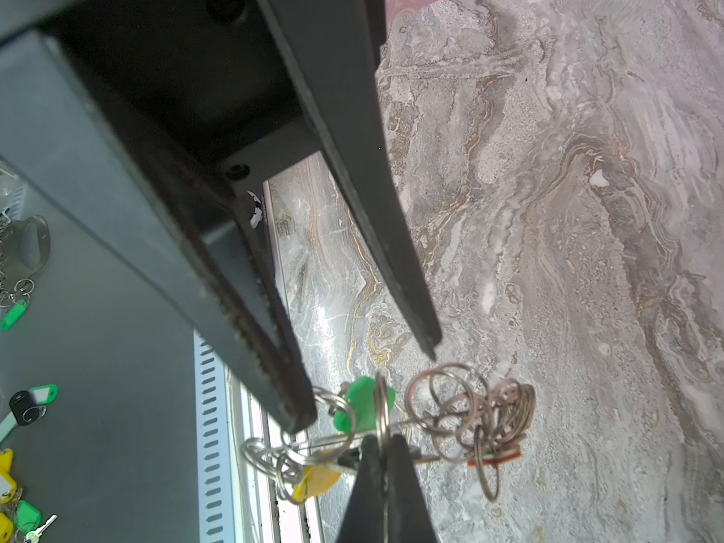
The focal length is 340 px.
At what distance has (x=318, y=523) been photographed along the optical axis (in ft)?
1.099

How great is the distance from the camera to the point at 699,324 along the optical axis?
28.9cm

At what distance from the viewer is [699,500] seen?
254 millimetres

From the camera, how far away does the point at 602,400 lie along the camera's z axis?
0.295 meters

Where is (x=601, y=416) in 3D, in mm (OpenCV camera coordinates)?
(216, 121, 291)

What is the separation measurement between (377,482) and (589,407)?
1.013ft

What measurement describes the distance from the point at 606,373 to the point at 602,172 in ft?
0.678

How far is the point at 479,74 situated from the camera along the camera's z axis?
452 mm

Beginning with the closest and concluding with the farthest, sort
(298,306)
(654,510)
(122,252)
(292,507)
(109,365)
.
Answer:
1. (122,252)
2. (654,510)
3. (292,507)
4. (298,306)
5. (109,365)

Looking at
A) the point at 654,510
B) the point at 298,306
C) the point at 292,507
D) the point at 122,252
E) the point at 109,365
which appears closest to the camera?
the point at 122,252

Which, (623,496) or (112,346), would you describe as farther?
(112,346)

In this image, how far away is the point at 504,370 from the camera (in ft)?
1.072

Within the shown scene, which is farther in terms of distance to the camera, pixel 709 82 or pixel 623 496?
pixel 709 82

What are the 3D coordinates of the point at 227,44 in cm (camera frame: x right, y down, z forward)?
(-3.0, -4.8, 7.7)

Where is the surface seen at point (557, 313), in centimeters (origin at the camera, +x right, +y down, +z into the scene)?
(19.8, 4.0, 32.8)

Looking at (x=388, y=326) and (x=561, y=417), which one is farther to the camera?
(x=388, y=326)

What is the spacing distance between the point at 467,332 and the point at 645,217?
217 millimetres

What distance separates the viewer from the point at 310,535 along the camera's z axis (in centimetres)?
33.5

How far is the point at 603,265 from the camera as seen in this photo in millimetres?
329

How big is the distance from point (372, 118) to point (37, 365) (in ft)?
2.122

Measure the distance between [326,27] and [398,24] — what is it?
57.8 cm

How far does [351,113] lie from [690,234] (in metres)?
0.416

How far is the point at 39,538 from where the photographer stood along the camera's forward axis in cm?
41.5
